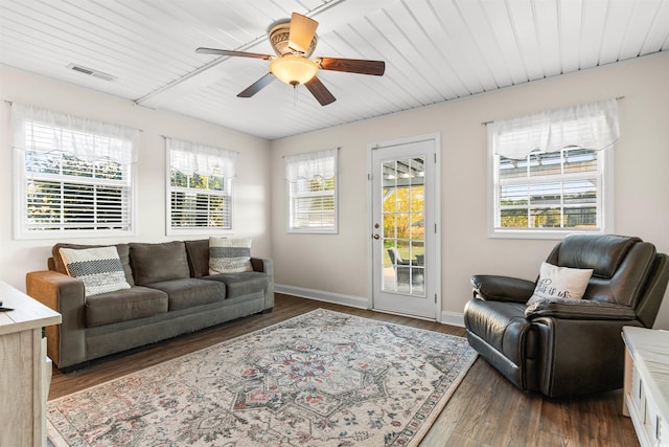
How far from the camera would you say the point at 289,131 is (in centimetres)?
490

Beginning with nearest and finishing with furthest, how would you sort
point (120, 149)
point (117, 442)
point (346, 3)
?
point (117, 442) < point (346, 3) < point (120, 149)

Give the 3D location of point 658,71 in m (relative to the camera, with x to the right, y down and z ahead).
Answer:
(2.67, -1.25, 2.71)

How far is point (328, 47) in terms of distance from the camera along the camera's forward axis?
2.58 metres

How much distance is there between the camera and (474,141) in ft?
11.7

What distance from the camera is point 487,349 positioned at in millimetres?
2463

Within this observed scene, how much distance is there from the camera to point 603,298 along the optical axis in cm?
221

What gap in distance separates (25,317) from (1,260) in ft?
8.87

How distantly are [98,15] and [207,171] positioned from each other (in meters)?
2.37

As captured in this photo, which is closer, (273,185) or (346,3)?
(346,3)

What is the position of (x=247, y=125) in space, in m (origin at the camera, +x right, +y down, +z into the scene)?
(-1.22, -1.38, 4.59)

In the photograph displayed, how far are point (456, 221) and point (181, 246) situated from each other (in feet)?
10.5

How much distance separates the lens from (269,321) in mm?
3703

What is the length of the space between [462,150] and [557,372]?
2377mm

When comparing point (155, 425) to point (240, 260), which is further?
point (240, 260)

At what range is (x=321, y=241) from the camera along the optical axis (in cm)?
484

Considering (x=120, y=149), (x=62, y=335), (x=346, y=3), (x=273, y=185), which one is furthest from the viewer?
(x=273, y=185)

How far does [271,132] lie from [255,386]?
3.70 meters

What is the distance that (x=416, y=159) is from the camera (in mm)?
3977

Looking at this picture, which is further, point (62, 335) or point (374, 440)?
point (62, 335)

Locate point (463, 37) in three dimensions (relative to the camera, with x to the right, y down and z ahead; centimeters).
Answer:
(96, -139, 244)

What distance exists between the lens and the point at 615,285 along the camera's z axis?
2178 millimetres

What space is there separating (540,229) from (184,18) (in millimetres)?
3515
